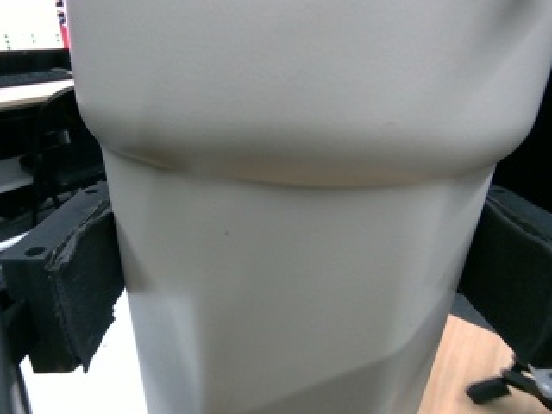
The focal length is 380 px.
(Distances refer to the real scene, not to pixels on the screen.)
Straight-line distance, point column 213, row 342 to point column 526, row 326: 2.5 in.
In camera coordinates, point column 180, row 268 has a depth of 2.6 in.
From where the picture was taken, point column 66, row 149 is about 62.1 in away.
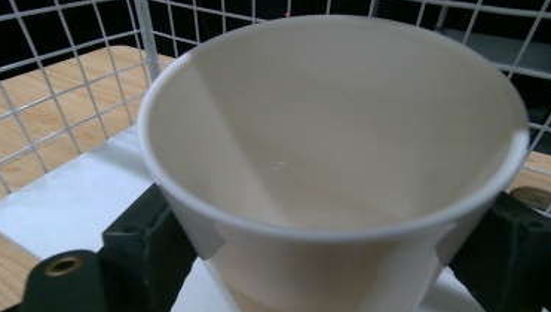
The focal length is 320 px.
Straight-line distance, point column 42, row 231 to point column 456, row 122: 8.7 in.
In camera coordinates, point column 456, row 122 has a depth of 2.8 in.
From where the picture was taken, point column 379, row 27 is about 2.9 in away.
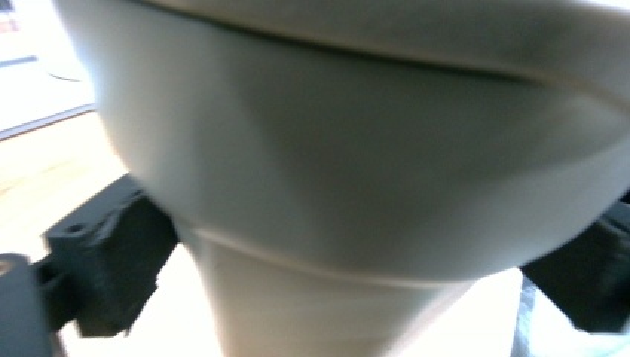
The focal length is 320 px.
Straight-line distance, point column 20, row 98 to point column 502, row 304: 12.9 in.
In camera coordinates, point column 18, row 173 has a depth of 7.5 in.
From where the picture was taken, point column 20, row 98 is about 8.8 in away.
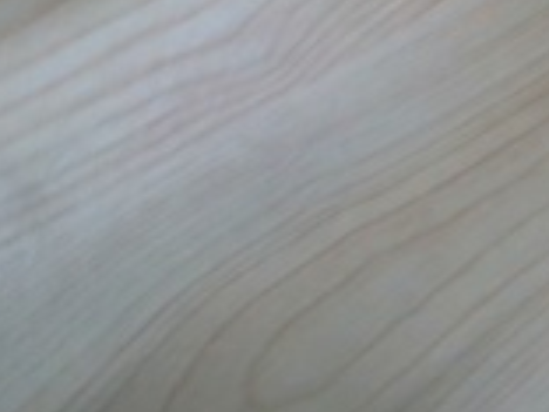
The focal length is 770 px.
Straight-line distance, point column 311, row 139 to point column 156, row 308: 1.8 in.
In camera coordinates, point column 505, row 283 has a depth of 5.8 in.
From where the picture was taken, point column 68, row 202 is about 5.6 in away.
